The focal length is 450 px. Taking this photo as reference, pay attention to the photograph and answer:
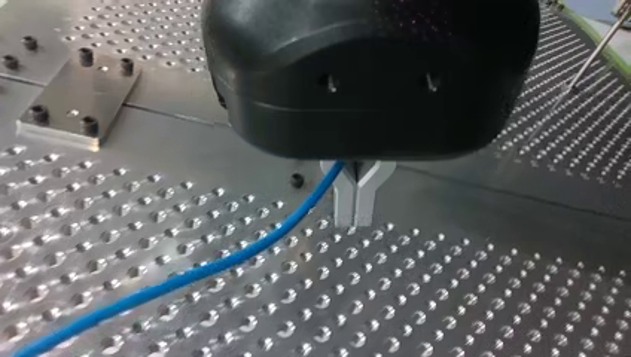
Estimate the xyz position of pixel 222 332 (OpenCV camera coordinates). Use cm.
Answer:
(-4.9, 7.0, 22.6)

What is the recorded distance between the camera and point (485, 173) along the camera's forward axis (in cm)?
40.5

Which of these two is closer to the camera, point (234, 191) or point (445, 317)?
point (445, 317)

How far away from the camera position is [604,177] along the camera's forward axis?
0.465 meters

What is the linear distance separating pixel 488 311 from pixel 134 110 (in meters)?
0.278

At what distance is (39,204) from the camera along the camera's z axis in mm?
248

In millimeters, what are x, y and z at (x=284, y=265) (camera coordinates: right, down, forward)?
(-21, 43, 266)

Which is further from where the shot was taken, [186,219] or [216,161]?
[216,161]

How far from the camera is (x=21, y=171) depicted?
0.260m

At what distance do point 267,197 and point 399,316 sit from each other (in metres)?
0.114

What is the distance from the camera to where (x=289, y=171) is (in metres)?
0.328

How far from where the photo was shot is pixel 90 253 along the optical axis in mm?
236

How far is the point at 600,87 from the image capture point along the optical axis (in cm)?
66.7

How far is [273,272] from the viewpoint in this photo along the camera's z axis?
0.260 metres

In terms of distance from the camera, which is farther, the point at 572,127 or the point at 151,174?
the point at 572,127

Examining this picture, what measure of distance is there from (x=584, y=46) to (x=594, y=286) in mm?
622

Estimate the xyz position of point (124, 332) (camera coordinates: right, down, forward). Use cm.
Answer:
(-9.2, 6.5, 21.2)

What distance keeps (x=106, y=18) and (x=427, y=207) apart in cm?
32.4

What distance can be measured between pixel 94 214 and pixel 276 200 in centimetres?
10.9

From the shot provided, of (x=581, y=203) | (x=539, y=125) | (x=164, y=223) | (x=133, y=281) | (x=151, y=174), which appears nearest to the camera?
(x=133, y=281)

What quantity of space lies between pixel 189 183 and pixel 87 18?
0.707ft

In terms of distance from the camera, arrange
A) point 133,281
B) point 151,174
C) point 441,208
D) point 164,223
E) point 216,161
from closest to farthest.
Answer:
point 133,281 < point 164,223 < point 151,174 < point 216,161 < point 441,208

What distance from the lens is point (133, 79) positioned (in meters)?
0.346
